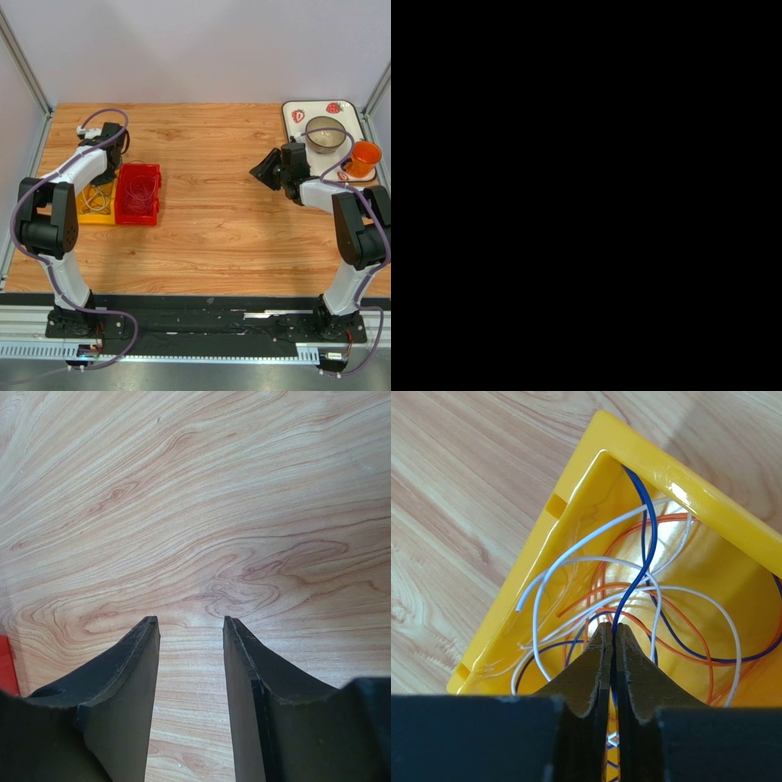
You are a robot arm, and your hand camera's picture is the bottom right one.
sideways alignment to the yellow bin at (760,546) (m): right by 0.045
